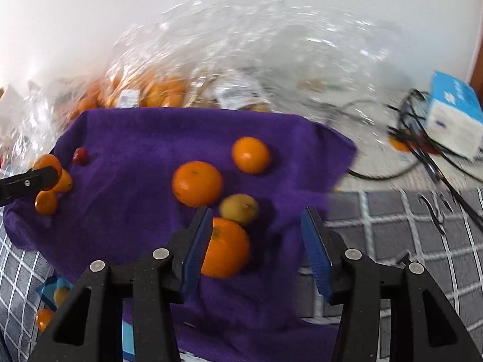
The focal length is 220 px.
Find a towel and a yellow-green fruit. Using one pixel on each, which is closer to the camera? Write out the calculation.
Towel: at (121, 211), depth ≈ 18.1 cm
Yellow-green fruit: at (237, 208), depth ≈ 15.5 cm
Compare the depths: 15.5 < 18.1
Answer: yellow-green fruit
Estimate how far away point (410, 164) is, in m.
0.201
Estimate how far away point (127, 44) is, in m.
0.279
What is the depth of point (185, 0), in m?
0.279
